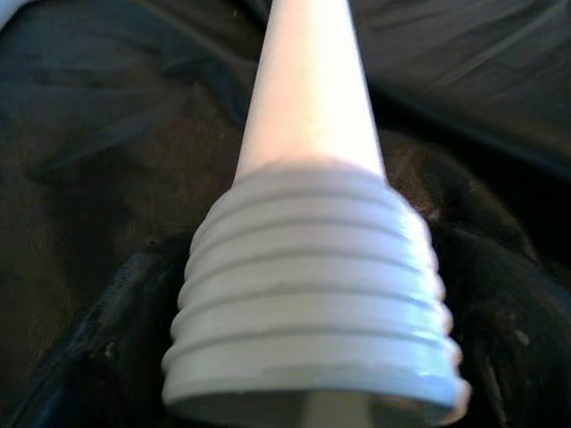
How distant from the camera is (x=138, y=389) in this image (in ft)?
0.190

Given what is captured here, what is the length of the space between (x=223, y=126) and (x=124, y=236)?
5.2 cm

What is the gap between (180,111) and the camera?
13.6cm

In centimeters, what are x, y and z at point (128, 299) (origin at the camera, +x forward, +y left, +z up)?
(6.4, 2.8, -1.6)

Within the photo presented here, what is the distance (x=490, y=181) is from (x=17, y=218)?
0.454ft

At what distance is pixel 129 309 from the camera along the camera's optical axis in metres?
0.063

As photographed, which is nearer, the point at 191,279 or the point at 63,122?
the point at 191,279

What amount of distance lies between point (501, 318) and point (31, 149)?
14.5cm

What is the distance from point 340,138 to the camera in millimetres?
78

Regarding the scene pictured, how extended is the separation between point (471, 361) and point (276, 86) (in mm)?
73

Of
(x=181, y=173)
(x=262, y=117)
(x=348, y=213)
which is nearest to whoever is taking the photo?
(x=348, y=213)

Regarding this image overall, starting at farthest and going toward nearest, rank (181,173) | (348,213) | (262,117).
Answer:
(181,173) > (262,117) > (348,213)

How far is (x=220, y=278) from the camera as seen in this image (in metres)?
0.059

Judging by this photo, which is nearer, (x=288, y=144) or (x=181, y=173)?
(x=288, y=144)

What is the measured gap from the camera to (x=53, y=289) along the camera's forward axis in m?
0.090

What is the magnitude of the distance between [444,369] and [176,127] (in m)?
0.113

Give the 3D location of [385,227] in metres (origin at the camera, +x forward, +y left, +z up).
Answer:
(0.062, -0.017, -0.003)

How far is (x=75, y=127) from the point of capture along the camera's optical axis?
131mm

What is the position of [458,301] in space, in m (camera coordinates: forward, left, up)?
(0.068, -0.033, -0.018)

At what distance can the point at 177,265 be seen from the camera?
0.243 feet

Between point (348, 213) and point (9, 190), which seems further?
point (9, 190)

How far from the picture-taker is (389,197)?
6.7 cm

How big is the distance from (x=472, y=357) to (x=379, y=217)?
0.030 metres
